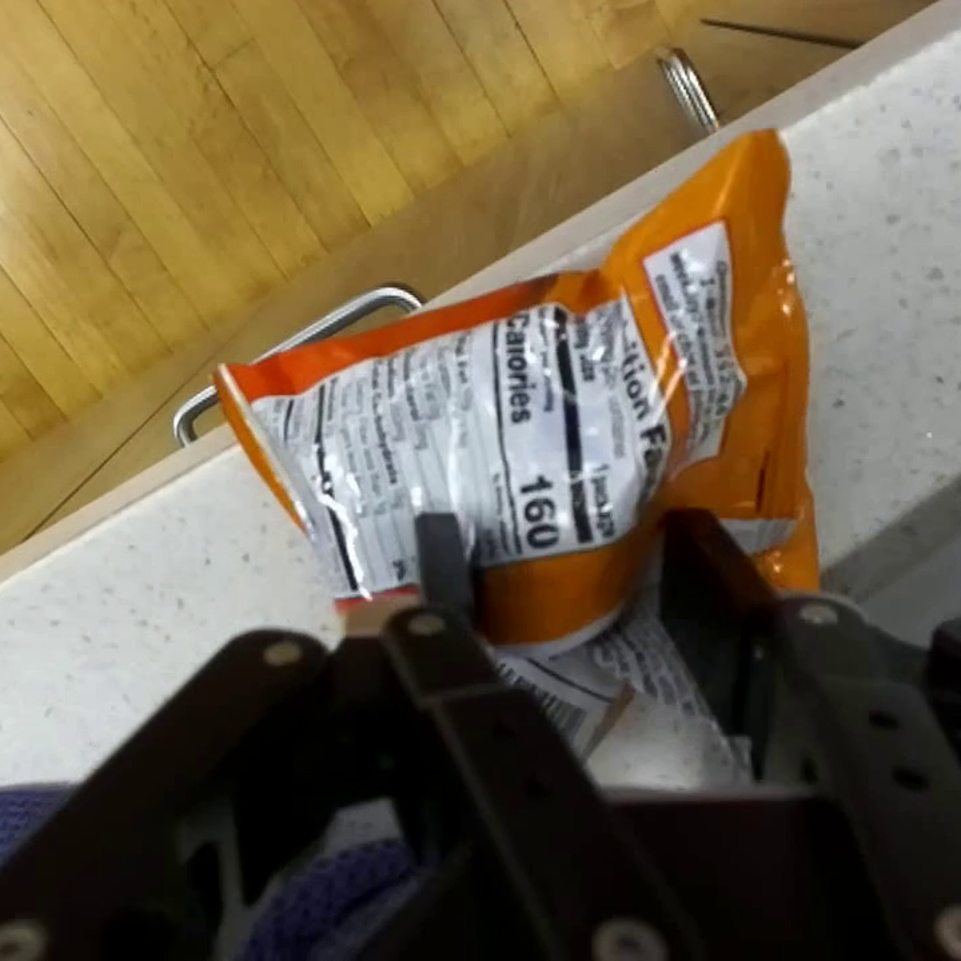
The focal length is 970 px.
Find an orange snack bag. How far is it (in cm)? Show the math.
Pixel: (575, 402)
Edges: (324, 562), (807, 350)
Apparent size = √((807 − 324)² + (562 − 350)²) = 527 px
Physical size ≈ 8.6 cm
Depth = focal length × physical size ÷ apparent size = 970 × 8.6 ÷ 527 = 15.8 cm
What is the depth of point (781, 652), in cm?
11.4
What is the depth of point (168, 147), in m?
1.058
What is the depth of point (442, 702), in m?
0.101
